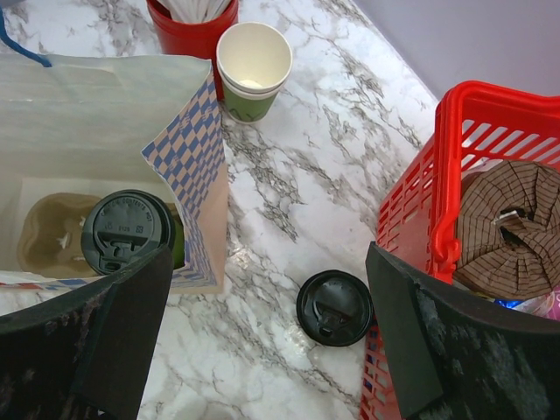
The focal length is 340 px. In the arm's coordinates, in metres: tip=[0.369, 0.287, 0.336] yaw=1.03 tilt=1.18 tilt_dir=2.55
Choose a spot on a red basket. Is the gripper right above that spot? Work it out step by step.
Red basket: at (485, 122)
Spot straight below the gripper: (251, 298)
Offset right in the picture ≈ 0.200 m
Offset up in the picture ≈ 0.140 m
Picture right, in the arm's axes = (cos(yaw), sin(yaw)) = (cos(1.03), sin(1.03)) = (0.515, 0.857)
Picture up, in the arm's axes = (-sin(yaw), cos(yaw)) = (-0.857, 0.515)
Move = offset right × picture right + offset up × picture up = 0.200 × (0.515, 0.857) + 0.140 × (-0.857, 0.515) = (-0.017, 0.243) m
Target = tip + move = (0.369, 0.287) + (-0.017, 0.243) = (0.352, 0.530) m
Length of the move = √((-0.017)² + 0.243²) = 0.244 m
Lined up (within 0.02 m)? 0.244 ≥ 0.02, so no
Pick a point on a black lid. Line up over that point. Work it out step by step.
Black lid: at (335, 305)
Spot straight below the gripper: (251, 298)
Offset right in the picture ≈ 0.104 m
Offset up in the picture ≈ -0.011 m
Picture right, in the arm's axes = (cos(yaw), sin(yaw)) = (cos(1.03), sin(1.03)) = (0.515, 0.857)
Picture up, in the arm's axes = (-sin(yaw), cos(yaw)) = (-0.857, 0.515)
Move = offset right × picture right + offset up × picture up = 0.104 × (0.515, 0.857) + (-0.011) × (-0.857, 0.515) = (0.063, 0.083) m
Target = tip + move = (0.369, 0.287) + (0.063, 0.083) = (0.432, 0.370) m
Length of the move = √(0.063² + 0.083²) = 0.104 m
Lined up to begin with (within 0.02 m)? 0.104 ≥ 0.02, so no
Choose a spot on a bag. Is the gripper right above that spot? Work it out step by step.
Bag: at (82, 120)
Spot straight below the gripper: (251, 298)
Offset right in the picture ≈ -0.148 m
Offset up in the picture ≈ 0.134 m
Picture right, in the arm's axes = (cos(yaw), sin(yaw)) = (cos(1.03), sin(1.03)) = (0.515, 0.857)
Picture up, in the arm's axes = (-sin(yaw), cos(yaw)) = (-0.857, 0.515)
Move = offset right × picture right + offset up × picture up = -0.148 × (0.515, 0.857) + 0.134 × (-0.857, 0.515) = (-0.191, -0.058) m
Target = tip + move = (0.369, 0.287) + (-0.191, -0.058) = (0.178, 0.229) m
Length of the move = √((-0.191)² + (-0.058)²) = 0.200 m
Lined up (within 0.02 m)? 0.200 ≥ 0.02, so no
